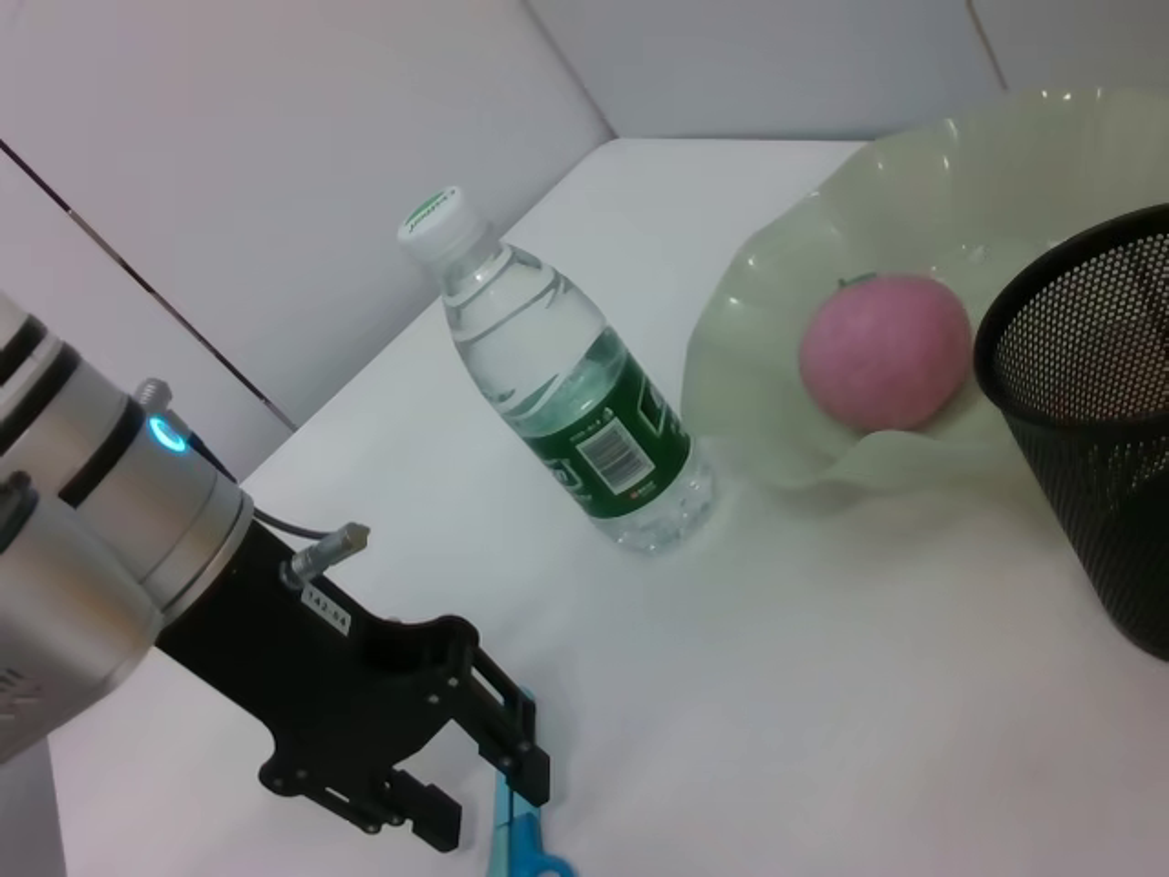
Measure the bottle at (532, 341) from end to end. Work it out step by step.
Physical span ≈ 18.0 cm
Endpoints: (422, 203), (686, 534)
Span in pixels = √((686 − 422)² + (534 − 203)²) = 423 px
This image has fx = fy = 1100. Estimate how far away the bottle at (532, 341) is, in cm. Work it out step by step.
Depth = focal length × physical span ÷ span in pixels = 1100 × 18.0 ÷ 423 = 46.8 cm
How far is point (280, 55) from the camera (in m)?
0.787
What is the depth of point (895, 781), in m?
0.345
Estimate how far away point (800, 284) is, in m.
0.508
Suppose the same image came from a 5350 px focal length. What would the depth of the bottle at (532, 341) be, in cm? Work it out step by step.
Depth = focal length × physical span ÷ span in pixels = 5350 × 18.0 ÷ 423 = 227.7 cm
